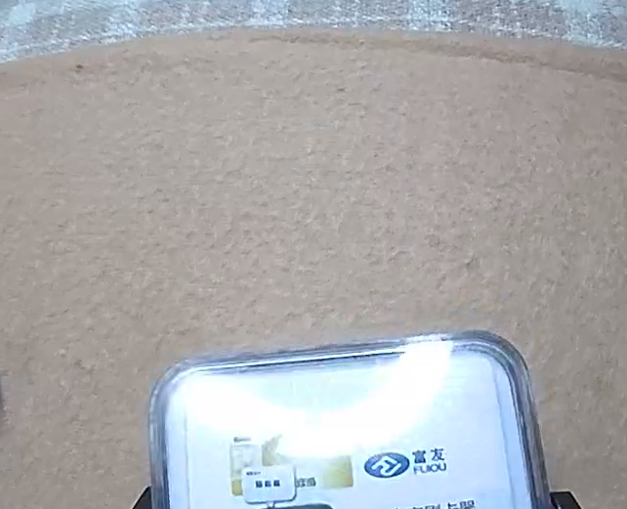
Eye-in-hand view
Operator: Please tell me the depth of pixel (108, 380) as seen from the camera. Use cm. No need to be exact.
Robot: Approx. 14 cm.
Operator: Estimate depth: pixel (470, 443). Use cm. No need to be exact.
Robot: Approx. 9 cm.
Operator: How far away does pixel (433, 284) sit from the point where this was shot in cm? No need to be exact.
Robot: Approx. 14 cm.
Operator: How far off is pixel (468, 12) from pixel (433, 284) in cm? No need to be exact.
Robot: Approx. 9 cm.
